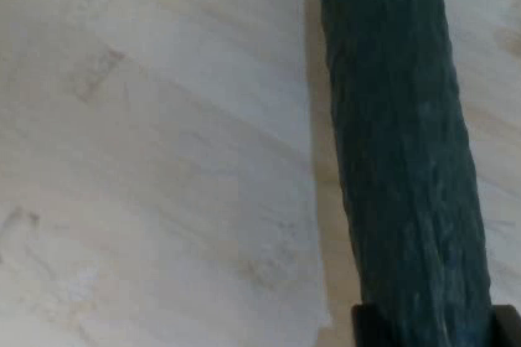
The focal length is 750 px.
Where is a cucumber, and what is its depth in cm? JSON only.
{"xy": [403, 159], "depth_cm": 17.5}
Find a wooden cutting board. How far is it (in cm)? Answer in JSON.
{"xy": [112, 196], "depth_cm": 27.4}
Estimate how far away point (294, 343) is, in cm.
25.7
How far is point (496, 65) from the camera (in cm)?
28.1
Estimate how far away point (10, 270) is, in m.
0.268
